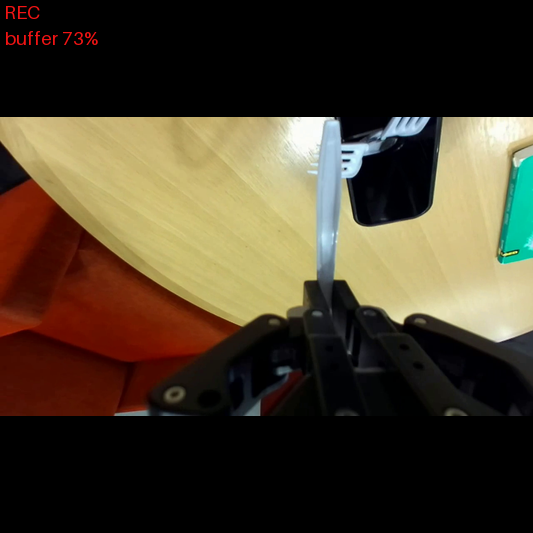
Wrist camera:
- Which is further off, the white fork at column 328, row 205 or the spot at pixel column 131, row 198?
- the spot at pixel column 131, row 198
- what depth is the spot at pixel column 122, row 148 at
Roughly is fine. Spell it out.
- three hundred thirty-two millimetres
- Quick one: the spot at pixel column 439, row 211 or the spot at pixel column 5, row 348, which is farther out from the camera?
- the spot at pixel column 5, row 348
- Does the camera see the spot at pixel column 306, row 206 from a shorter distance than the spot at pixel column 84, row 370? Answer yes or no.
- yes
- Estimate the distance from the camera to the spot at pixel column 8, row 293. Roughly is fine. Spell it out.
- five hundred thirty-eight millimetres
